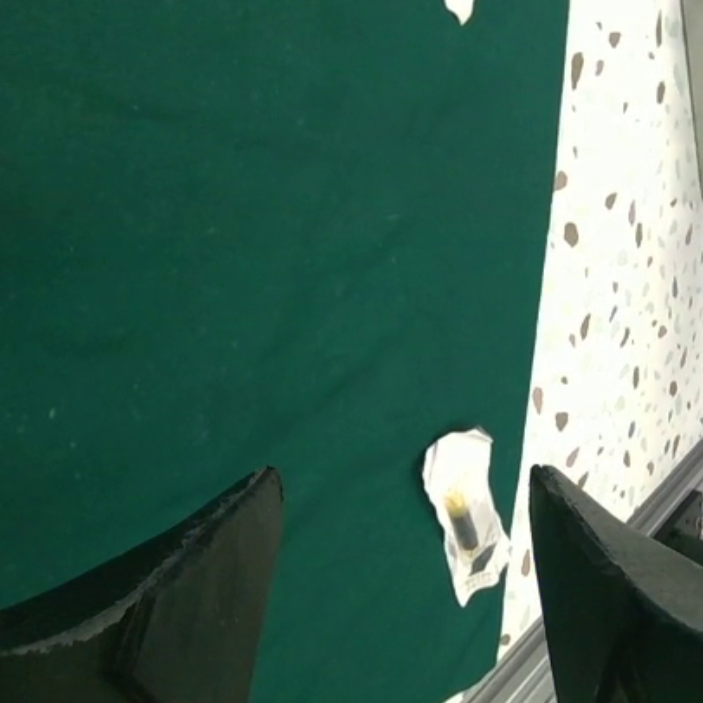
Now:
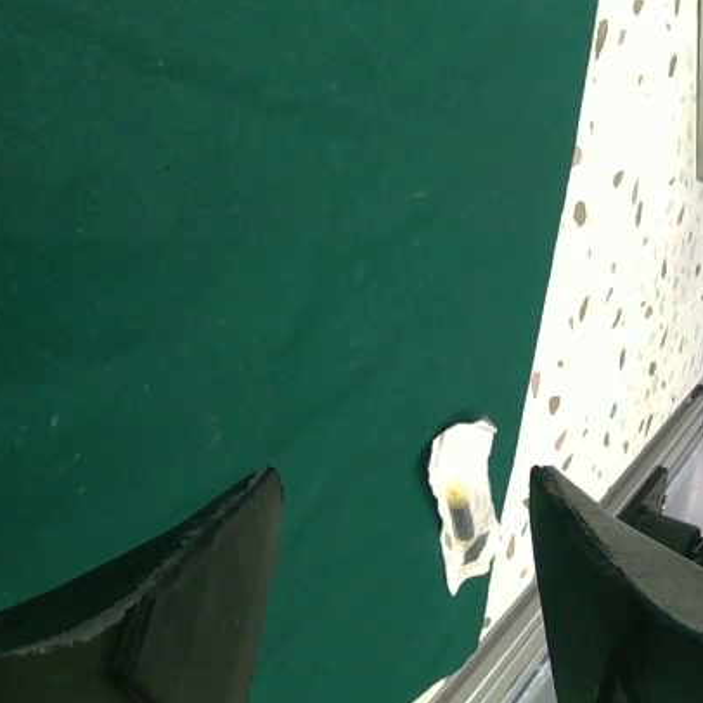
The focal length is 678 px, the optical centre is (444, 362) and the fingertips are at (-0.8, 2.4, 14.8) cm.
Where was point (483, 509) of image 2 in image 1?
[487, 520]
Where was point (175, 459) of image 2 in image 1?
[165, 453]
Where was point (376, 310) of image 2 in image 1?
[357, 323]
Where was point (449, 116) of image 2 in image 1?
[418, 146]
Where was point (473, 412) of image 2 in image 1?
[467, 422]
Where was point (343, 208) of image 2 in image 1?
[317, 229]
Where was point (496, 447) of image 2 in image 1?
[495, 458]
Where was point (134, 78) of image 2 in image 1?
[113, 121]
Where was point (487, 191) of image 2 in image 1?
[464, 213]
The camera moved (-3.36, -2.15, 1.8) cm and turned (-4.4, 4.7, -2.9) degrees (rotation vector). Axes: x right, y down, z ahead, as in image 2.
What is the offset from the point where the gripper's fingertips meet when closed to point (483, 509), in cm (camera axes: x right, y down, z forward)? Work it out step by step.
Same point in image 1: (487, 520)
Lens distortion: small
Corrected for the turn = (487, 520) rotated by (4.4, -4.7, 2.9) degrees = (424, 466)
Parallax in x = 424 - 483 = -59 px
Pixels from centre = 424 - 444 = -20 px
Depth = (focal length * move right - pixels from centre * move ahead) / parallax = (678 * (-3.36) - (-20) * 1.8) / (-59) = (-2278.08 - (-36)) / (-59) = -2242.08 / (-59) = 38.0 cm
Right of the camera = (x - centre x) * depth / focal length = (483 - 444) * 38.0 / 678 = 2.2 cm
Down from the camera = (y - centre y) * depth / focal length = (509 - 362) * 38.0 / 678 = 8.2 cm
Offset = (right, down, depth) - fingertips = (2.2, 8.2, 38.0) - (-0.8, 2.4, 14.8) = (3.0, 5.8, 23.2) cm
Between the fingers? no
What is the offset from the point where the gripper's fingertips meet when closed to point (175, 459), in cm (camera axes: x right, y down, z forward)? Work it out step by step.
Same point in image 1: (165, 453)
Lens distortion: small
Corrected for the turn = (165, 453) rotated by (4.4, -4.7, 2.9) degrees = (97, 387)
Parallax in x = 97 - 175 = -78 px
Pixels from centre = 97 - 444 = -347 px
Depth = (focal length * move right - pixels from centre * move ahead) / parallax = (678 * (-3.36) - (-347) * 1.8) / (-78) = (-2278.08 - (-624.6)) / (-78) = -1653.48 / (-78) = 21.2 cm
Right of the camera = (x - centre x) * depth / focal length = (175 - 444) * 21.2 / 678 = -8.4 cm
Down from the camera = (y - centre y) * depth / focal length = (459 - 362) * 21.2 / 678 = 3.0 cm
Offset = (right, down, depth) - fingertips = (-8.4, 3.0, 21.2) - (-0.8, 2.4, 14.8) = (-7.6, 0.6, 6.4) cm
Between the fingers? no
